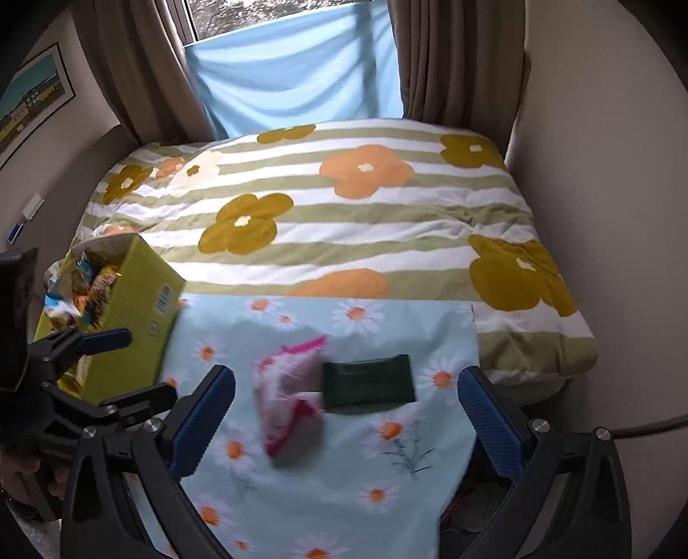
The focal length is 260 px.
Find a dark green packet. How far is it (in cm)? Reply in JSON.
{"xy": [370, 381], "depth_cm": 25.9}
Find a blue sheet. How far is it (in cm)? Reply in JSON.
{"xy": [297, 73], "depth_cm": 93.9}
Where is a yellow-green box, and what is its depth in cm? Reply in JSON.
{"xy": [138, 310], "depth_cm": 25.7}
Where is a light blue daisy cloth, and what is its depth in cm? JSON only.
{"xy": [344, 473], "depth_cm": 21.7}
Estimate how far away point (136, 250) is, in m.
0.255
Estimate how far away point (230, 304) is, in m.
0.354
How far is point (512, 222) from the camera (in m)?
0.557
